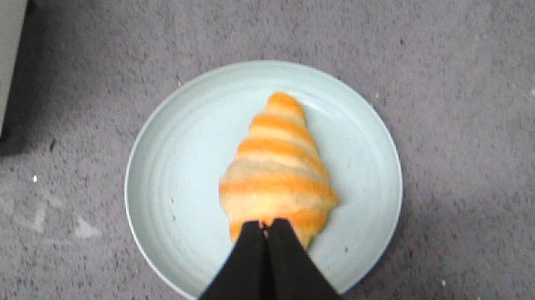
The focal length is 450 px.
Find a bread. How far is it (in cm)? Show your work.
Pixel: (275, 178)
Endpoints: (236, 154), (334, 206)
Size in pixels = sqrt((334 - 236)^2 + (206 - 154)^2) = 111 px
Real size ≈ 8.0 cm
Distance from the camera = focal length * real size / size in pixels = 450 * 8.0 / 111 = 32.4 cm
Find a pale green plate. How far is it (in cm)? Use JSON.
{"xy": [183, 150], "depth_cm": 36.4}
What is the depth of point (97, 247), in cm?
33.5
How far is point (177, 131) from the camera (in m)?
0.37
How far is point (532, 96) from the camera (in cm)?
38.3
